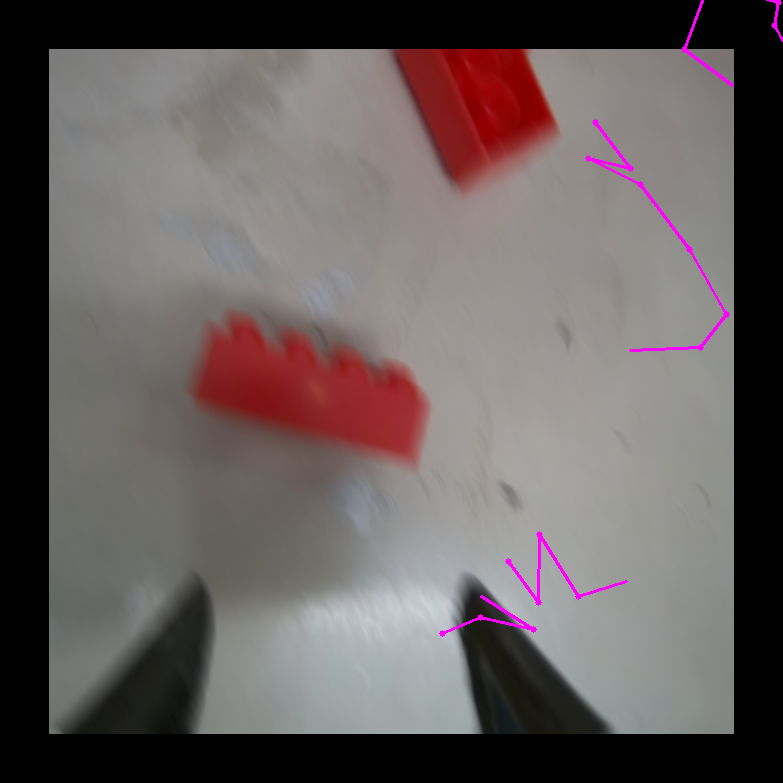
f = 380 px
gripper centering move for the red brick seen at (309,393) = 0.6 cm to the left and 3.8 cm up
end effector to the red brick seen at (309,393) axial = 3.1 cm
